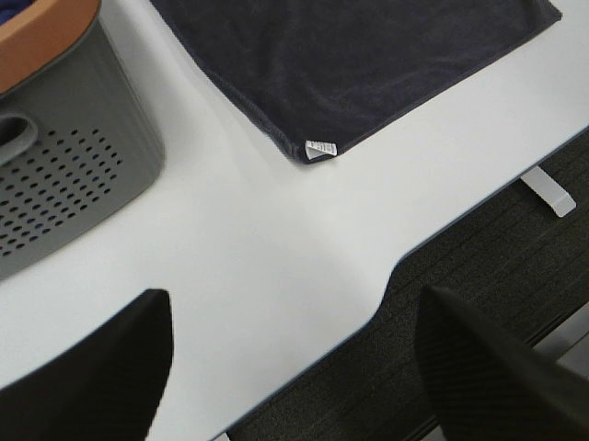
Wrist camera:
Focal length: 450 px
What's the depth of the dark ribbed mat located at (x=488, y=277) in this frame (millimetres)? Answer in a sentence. The z-distance from the camera to the dark ribbed mat located at (x=488, y=277) is 1090 millimetres.
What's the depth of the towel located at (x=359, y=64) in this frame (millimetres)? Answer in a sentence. The z-distance from the camera to the towel located at (x=359, y=64) is 442 millimetres.
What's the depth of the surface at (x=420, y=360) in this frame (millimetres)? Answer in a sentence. The z-distance from the camera to the surface at (x=420, y=360) is 118 millimetres.
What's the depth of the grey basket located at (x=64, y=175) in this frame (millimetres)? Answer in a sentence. The z-distance from the camera to the grey basket located at (x=64, y=175) is 311 millimetres.
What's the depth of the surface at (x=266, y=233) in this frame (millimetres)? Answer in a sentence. The z-distance from the camera to the surface at (x=266, y=233) is 372 millimetres.
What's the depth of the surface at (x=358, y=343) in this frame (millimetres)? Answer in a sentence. The z-distance from the camera to the surface at (x=358, y=343) is 1038 millimetres.
